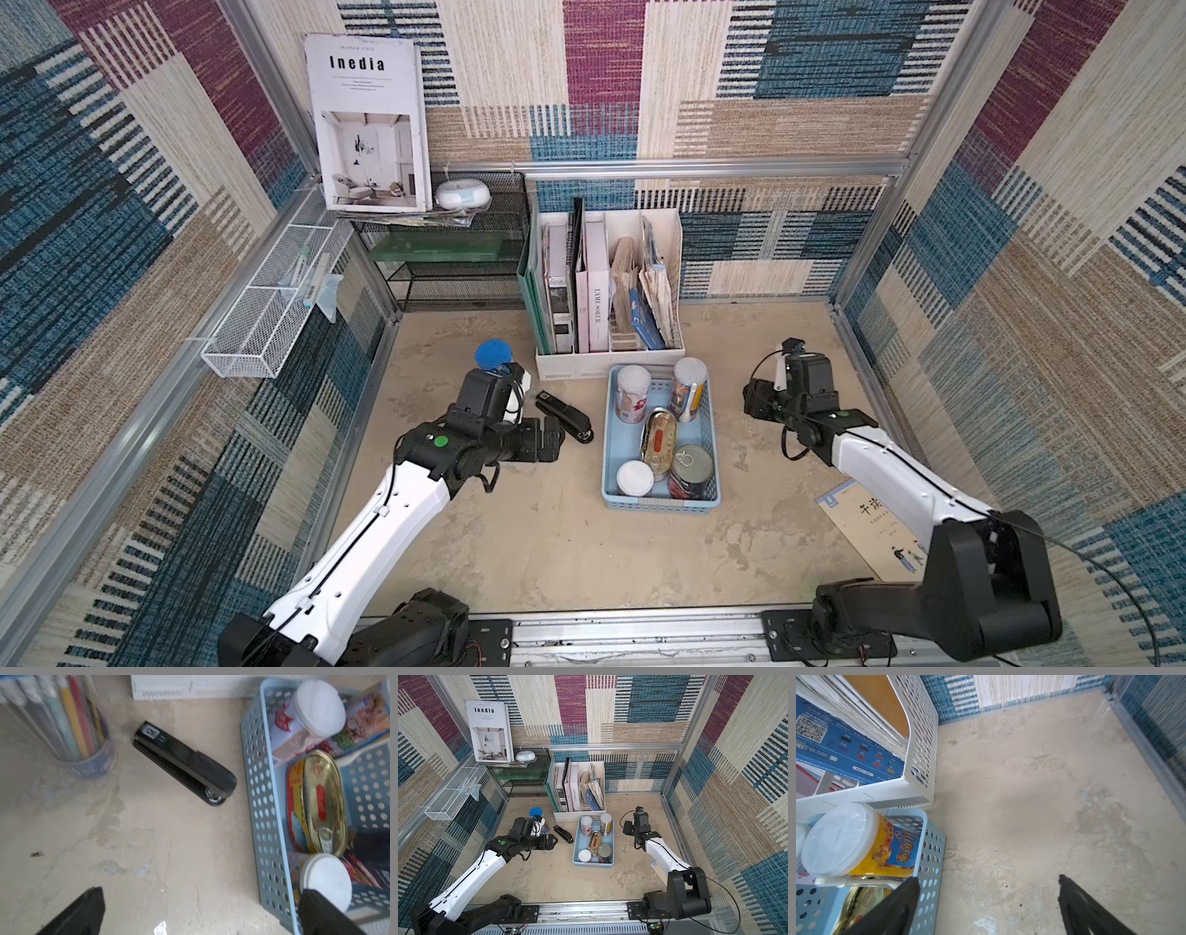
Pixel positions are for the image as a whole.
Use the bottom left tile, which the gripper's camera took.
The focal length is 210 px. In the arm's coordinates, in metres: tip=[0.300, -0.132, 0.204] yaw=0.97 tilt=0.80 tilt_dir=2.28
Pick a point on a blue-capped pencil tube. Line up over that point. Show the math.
Blue-capped pencil tube: pixel (22, 698)
Spot straight below the gripper: (166, 867)
Error right in the picture: about -0.096 m
Error up in the picture: about 0.092 m
Picture right, in the arm's axes = (cos(yaw), sin(yaw)) = (cos(0.97), sin(0.97)) = (0.565, 0.825)
Picture up, in the arm's axes = (-sin(yaw), cos(yaw)) = (-0.825, 0.565)
Move = error right * picture right + error up * picture up = -0.096 * (0.565, 0.825) + 0.092 * (-0.825, 0.565) = (-0.130, -0.027) m
Target = tip + move = (0.300, -0.132) + (-0.130, -0.027) = (0.170, -0.159) m
Length of the move = sqrt((-0.130)^2 + (-0.027)^2) = 0.133 m
Lined up before moving (within 0.02 m)? 0.133 >= 0.02, so no
